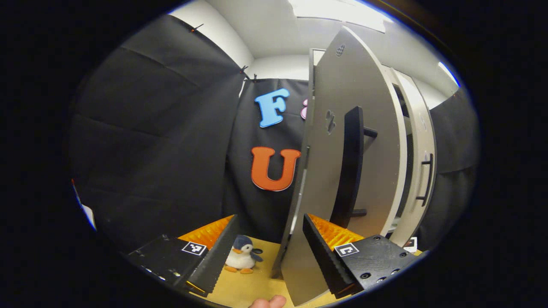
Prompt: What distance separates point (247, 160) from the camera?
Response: Around 92.0 centimetres.

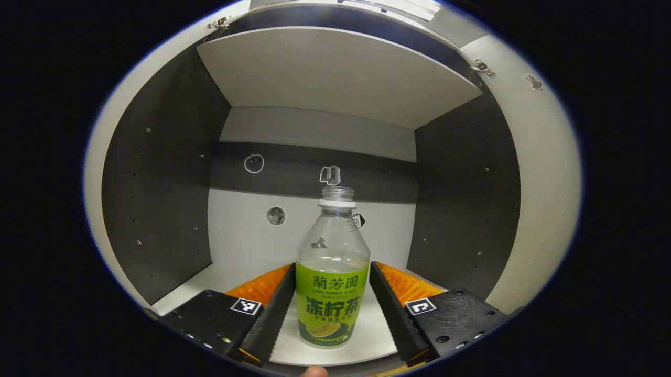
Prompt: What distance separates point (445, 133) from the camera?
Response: Around 27.6 centimetres.

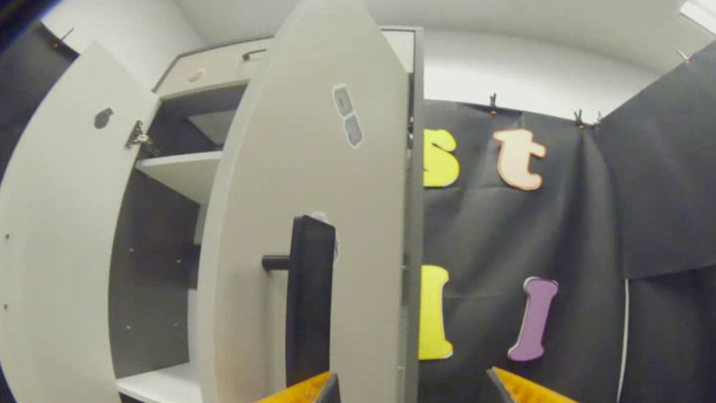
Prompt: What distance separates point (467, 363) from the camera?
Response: Around 71.4 centimetres.

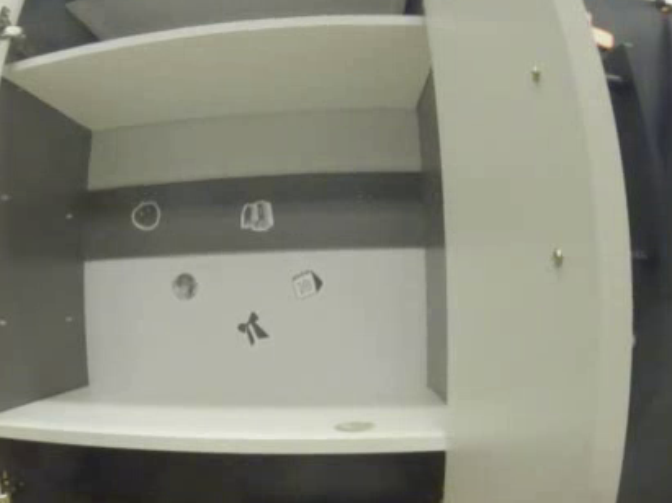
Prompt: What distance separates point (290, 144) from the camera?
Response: Around 73.8 centimetres.

